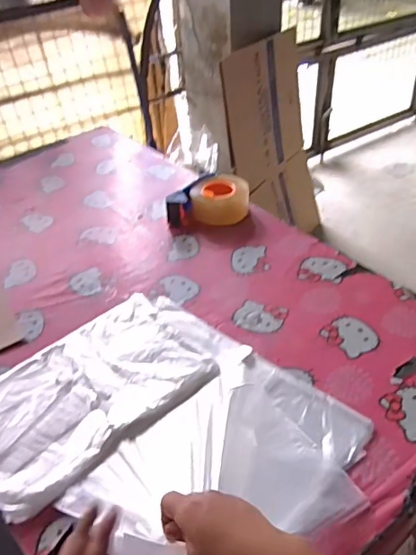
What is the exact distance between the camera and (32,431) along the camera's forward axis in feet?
2.150

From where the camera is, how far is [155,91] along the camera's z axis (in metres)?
2.677

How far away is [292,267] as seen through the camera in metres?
0.898

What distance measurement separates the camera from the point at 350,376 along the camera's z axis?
0.697m

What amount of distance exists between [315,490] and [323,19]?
2627 millimetres

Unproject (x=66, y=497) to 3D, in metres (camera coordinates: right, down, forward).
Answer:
(-0.162, 0.255, 0.580)

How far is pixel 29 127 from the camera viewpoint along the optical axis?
1.903 meters

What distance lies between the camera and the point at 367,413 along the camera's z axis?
650 mm

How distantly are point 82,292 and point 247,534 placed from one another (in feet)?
1.855

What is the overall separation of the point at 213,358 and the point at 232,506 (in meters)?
0.312

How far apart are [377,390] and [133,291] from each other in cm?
43.0

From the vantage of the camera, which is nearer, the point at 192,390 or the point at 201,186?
the point at 192,390

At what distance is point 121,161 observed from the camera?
1248 millimetres

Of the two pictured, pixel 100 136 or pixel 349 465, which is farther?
pixel 100 136

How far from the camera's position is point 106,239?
1.015 meters

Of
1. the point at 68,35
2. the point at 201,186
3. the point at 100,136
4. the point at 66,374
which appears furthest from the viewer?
the point at 68,35

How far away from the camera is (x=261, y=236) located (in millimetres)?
975

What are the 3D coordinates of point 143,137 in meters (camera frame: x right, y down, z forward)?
(-0.278, -0.601, 2.203)

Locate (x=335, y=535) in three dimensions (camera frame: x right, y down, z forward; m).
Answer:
(0.135, 0.273, 0.523)

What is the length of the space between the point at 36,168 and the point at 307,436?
38.37 inches

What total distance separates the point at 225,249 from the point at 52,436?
464mm

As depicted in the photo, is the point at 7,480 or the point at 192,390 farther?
the point at 192,390

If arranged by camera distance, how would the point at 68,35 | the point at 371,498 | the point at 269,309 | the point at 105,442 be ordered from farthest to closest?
the point at 68,35 → the point at 269,309 → the point at 105,442 → the point at 371,498
